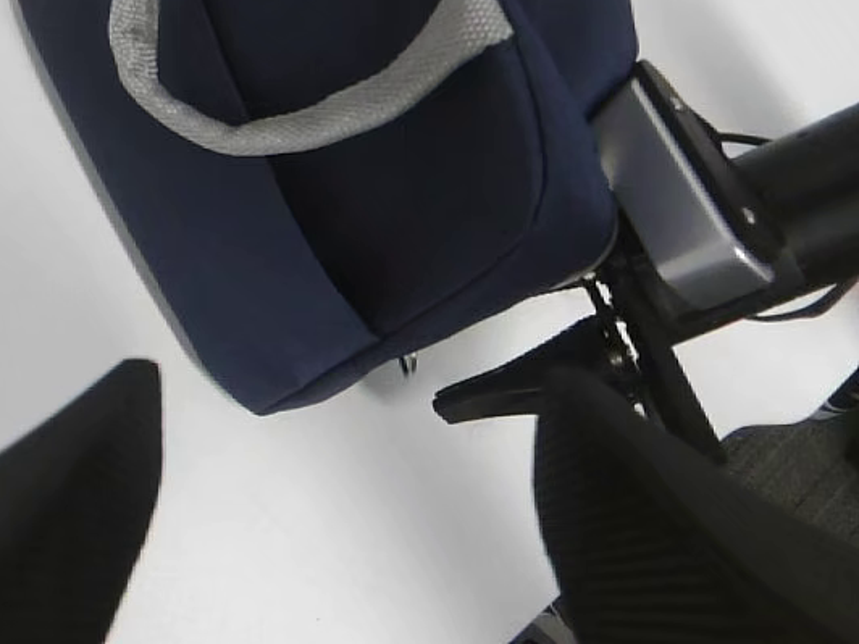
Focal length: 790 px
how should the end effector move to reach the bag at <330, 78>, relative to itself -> Getting the fingertips onto the bag at <330, 78> requires moving 0.7 centimetres left, 2.9 centimetres up and 14.3 centimetres forward.
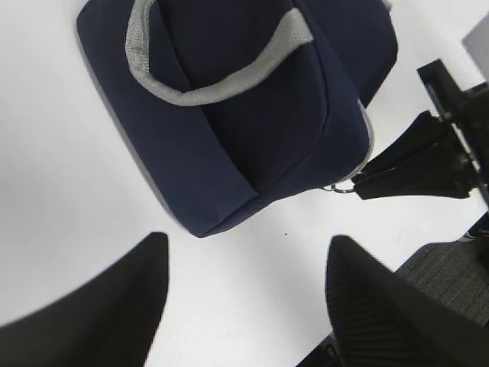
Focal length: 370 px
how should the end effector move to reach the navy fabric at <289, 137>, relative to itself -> Getting the fingertips onto the navy fabric at <289, 137> requires moving 2.4 centimetres right, 1.1 centimetres up and 11.8 centimetres forward.
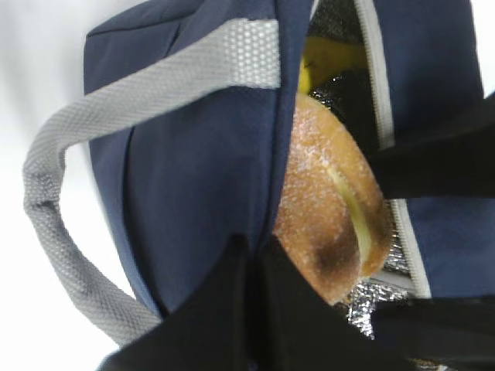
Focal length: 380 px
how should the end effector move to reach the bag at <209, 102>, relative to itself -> Getting the fingertips onto the bag at <209, 102> requires moving 1.5 centimetres left, 5.0 centimetres up and 2.5 centimetres forward.
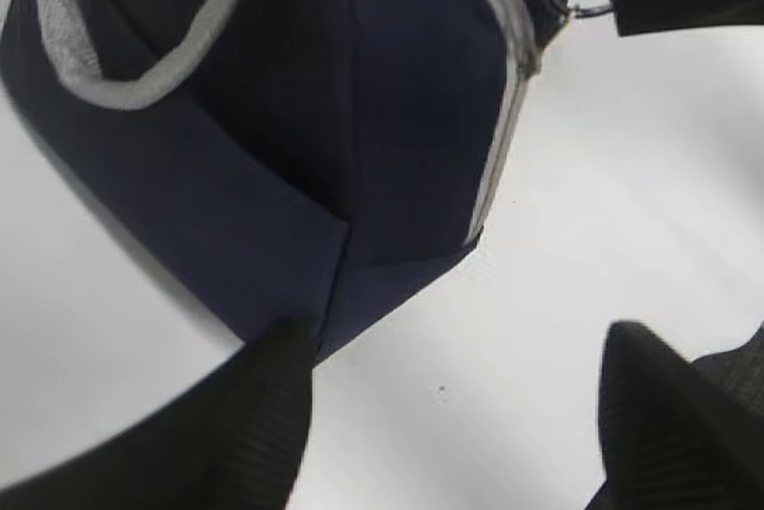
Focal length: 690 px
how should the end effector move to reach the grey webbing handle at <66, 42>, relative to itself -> Getting the fingertips onto the grey webbing handle at <66, 42> requires moving 15.7 centimetres left, 3.2 centimetres up and 18.1 centimetres forward.
